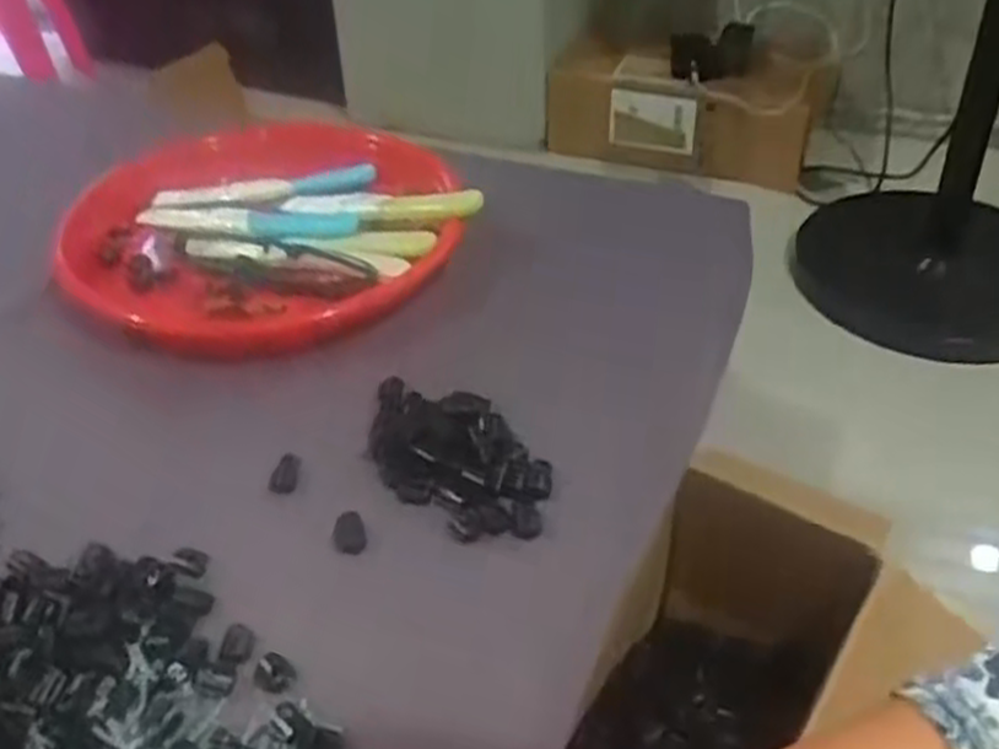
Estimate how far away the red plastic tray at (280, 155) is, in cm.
66.2
